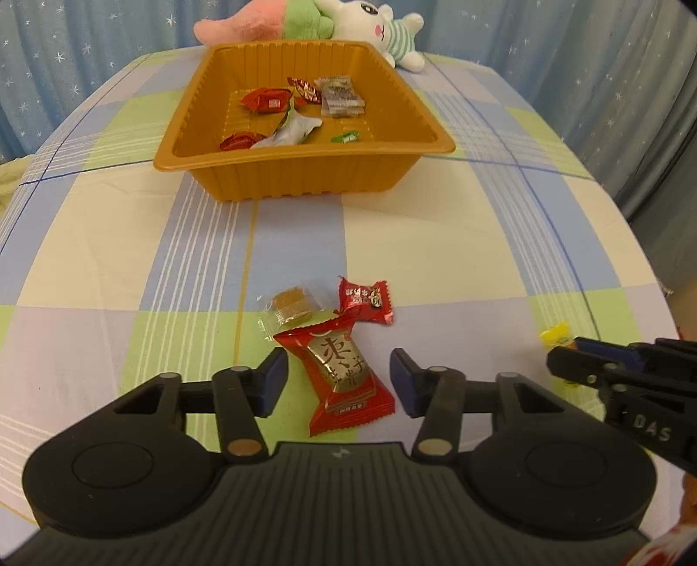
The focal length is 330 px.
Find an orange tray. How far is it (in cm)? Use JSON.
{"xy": [397, 128], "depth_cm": 27.7}
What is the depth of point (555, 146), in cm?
38.4
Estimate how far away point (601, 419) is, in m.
0.174
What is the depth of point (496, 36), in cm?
53.4
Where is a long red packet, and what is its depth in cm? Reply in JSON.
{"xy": [352, 395], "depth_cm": 15.8}
